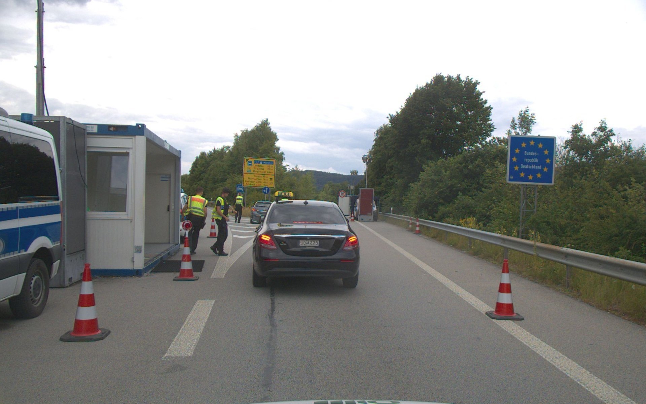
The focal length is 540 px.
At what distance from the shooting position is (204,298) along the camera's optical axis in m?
8.27

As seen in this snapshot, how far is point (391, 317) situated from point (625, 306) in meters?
3.63

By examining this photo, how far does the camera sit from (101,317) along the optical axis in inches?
229

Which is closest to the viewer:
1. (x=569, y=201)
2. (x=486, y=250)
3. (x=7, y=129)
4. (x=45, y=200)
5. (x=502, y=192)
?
(x=7, y=129)

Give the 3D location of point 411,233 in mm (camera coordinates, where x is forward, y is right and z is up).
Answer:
(27561, 4219, -1689)

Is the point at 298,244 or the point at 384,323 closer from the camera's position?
the point at 384,323

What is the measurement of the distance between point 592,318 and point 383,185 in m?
55.7

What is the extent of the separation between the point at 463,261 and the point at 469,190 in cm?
1448

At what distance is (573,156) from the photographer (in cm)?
1996

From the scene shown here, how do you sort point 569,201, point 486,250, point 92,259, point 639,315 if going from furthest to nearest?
point 569,201 → point 486,250 → point 92,259 → point 639,315

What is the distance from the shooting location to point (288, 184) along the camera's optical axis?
67029 millimetres

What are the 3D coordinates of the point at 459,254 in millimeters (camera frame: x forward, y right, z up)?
(16391, 3959, -1609)

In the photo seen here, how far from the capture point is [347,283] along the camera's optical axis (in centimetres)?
950

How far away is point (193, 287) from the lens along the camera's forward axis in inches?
385

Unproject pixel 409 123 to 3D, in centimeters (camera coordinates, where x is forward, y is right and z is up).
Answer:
(4663, 702, 616)

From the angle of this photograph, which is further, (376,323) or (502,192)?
(502,192)

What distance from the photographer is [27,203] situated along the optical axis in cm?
632

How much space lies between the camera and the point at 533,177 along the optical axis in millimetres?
17628

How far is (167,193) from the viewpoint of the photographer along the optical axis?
16.3 meters

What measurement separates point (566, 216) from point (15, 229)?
50.5 ft

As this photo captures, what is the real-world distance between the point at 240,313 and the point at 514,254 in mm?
10230

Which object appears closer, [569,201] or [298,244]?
[298,244]

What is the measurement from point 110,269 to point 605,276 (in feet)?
29.8
